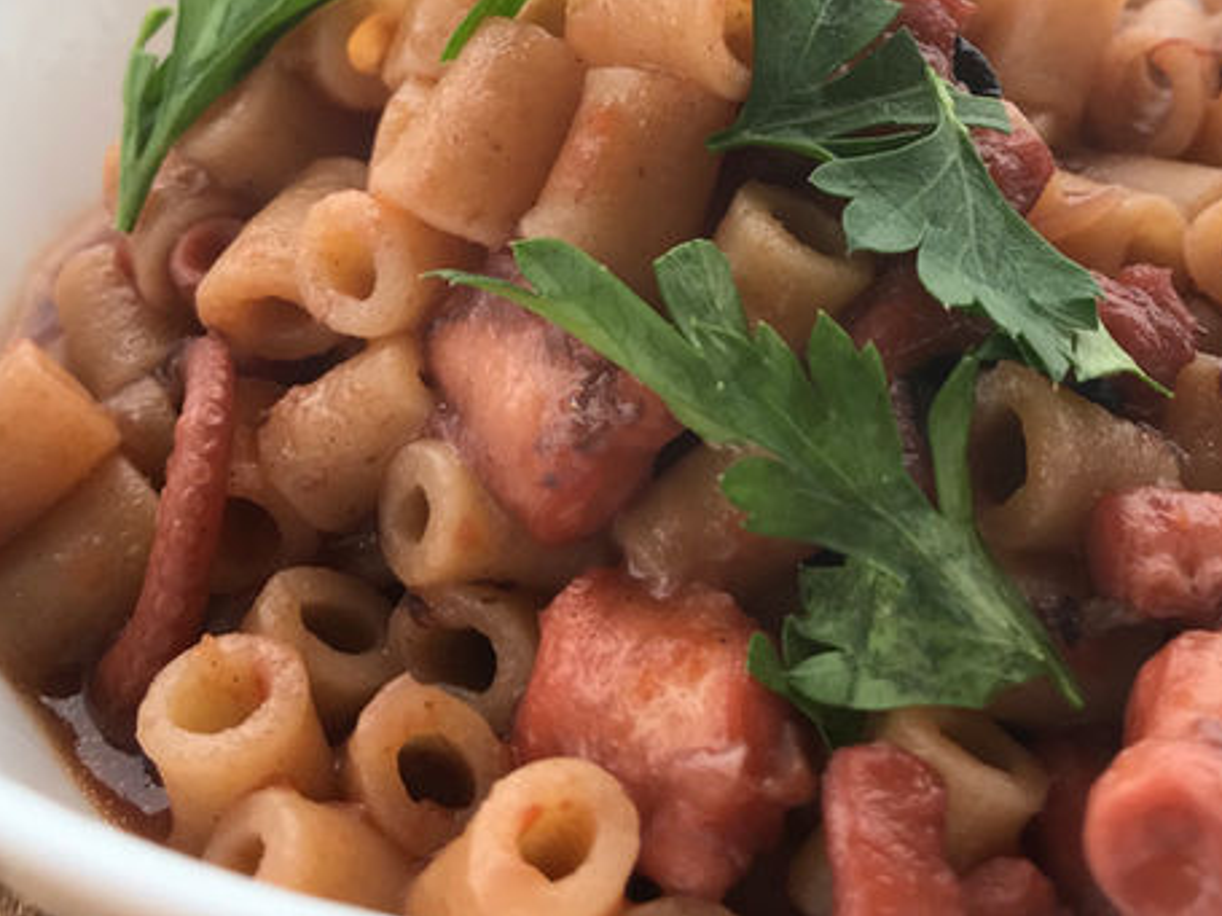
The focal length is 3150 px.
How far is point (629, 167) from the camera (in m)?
0.196
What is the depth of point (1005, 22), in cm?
23.1
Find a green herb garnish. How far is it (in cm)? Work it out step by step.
Position in the image: (817, 487)
Opposite edges: (554, 240), (1070, 697)
Size in the image = √((1070 - 554)² + (697 - 240)²) = 689 px
Real size ≈ 4.0 cm
Depth = focal length × real size / size in the image = 3150 × 4.0 / 689 = 18.3 cm
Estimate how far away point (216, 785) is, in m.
0.189
